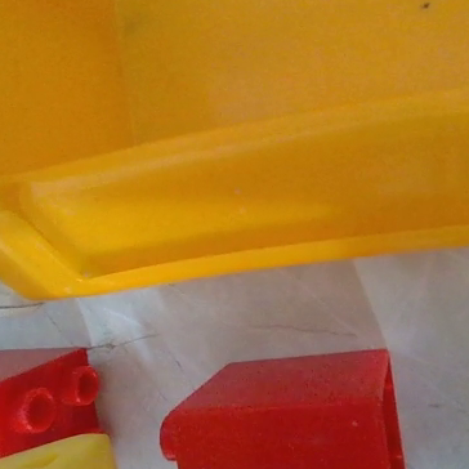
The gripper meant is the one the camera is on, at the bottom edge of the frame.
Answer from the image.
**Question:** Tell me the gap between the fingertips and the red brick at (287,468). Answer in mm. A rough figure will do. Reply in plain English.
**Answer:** About 9 mm from the red brick at (287,468).

